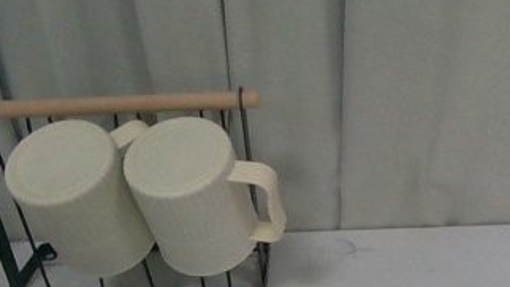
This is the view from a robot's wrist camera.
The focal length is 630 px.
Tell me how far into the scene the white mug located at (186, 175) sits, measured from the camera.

42.2 centimetres

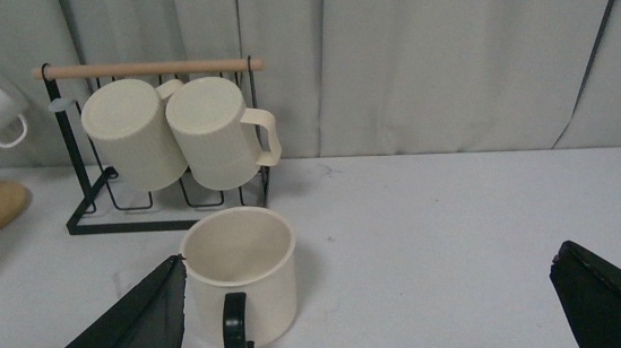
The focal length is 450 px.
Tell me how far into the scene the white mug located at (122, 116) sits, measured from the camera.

42.3 centimetres

